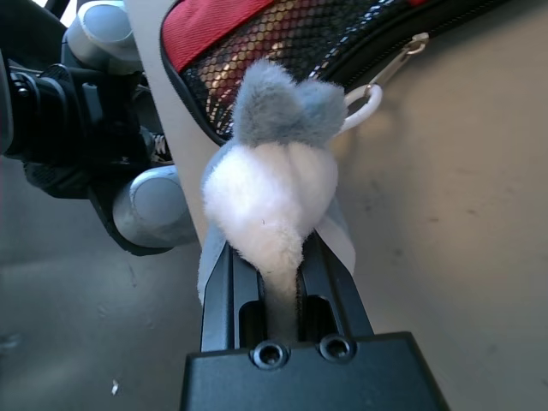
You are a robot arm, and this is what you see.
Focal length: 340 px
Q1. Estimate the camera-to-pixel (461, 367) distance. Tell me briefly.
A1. It's 16.8 cm away.

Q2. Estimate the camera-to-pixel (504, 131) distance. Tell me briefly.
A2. It's 15.1 cm away.

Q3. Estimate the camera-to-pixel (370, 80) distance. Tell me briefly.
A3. It's 17.5 cm away.

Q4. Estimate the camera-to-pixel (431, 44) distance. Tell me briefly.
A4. It's 16.3 cm away.

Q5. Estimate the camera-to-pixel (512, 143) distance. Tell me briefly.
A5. It's 15.0 cm away.

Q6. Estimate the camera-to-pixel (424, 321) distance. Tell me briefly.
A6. It's 17.3 cm away.

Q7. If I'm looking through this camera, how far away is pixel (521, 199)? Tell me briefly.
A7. About 14.8 cm from the camera.

